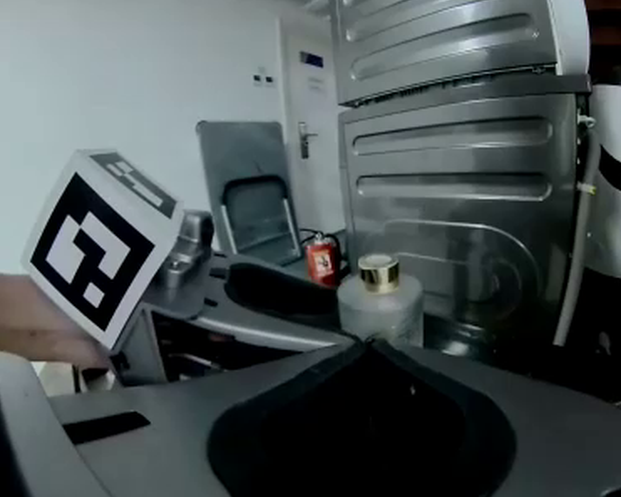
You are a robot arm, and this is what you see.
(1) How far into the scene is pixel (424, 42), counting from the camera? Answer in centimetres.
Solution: About 34.0 centimetres
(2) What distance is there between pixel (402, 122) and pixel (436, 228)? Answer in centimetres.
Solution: About 22.4 centimetres
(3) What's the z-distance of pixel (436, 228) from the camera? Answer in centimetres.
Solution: About 45.7 centimetres
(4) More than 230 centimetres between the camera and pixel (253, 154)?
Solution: No
